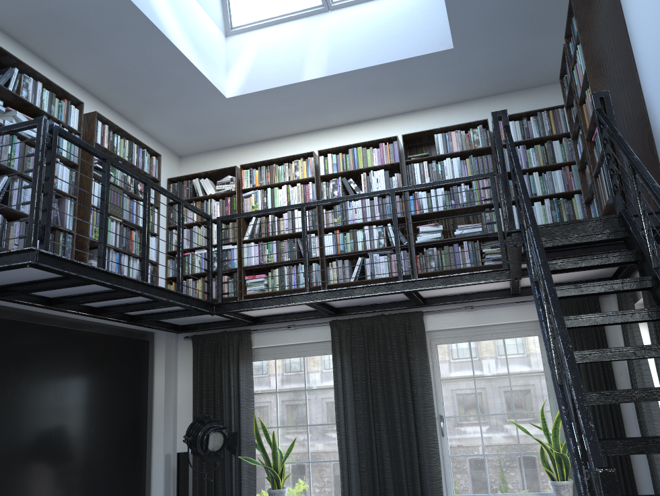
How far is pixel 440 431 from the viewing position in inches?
223

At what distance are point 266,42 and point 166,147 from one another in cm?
181

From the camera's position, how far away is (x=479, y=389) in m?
5.66

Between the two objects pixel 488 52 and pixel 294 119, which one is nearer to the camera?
pixel 488 52

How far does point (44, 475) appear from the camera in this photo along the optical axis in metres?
4.67

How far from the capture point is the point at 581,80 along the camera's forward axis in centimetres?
421

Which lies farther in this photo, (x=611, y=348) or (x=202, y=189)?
(x=202, y=189)

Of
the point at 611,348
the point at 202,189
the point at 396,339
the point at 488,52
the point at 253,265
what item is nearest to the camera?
the point at 611,348

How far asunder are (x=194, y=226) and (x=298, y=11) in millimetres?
2501

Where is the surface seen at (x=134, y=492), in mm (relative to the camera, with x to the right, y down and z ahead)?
(-1839, 2302, 5702)

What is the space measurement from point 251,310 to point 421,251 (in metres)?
1.80

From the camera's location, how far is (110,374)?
5.56 m

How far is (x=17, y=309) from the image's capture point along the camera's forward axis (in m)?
4.59

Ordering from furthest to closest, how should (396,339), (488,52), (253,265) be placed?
(253,265)
(396,339)
(488,52)

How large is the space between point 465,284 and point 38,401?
3.49m

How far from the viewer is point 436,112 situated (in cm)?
627

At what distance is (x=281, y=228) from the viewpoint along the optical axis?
244 inches

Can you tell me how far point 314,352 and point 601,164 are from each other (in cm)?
338

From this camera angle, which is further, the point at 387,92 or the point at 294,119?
the point at 294,119

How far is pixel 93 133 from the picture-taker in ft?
16.8

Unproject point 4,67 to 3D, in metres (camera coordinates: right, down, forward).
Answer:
(-2.45, -1.36, 4.44)

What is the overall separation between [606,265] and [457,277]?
1.67 meters

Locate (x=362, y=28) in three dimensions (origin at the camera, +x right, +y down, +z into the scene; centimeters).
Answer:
(31, -207, 556)
